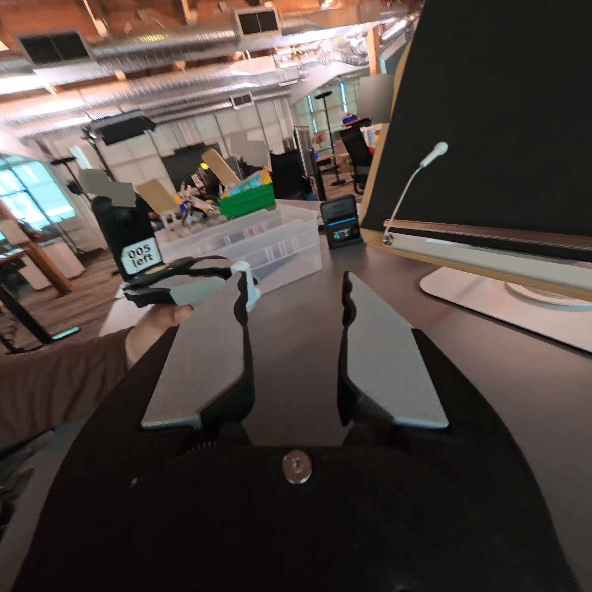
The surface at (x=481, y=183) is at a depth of 198 millimetres.
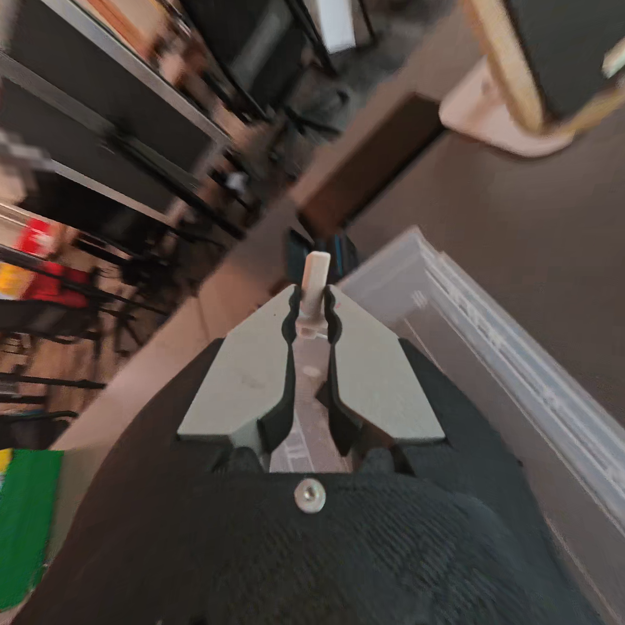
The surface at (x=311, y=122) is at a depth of 1656 millimetres.
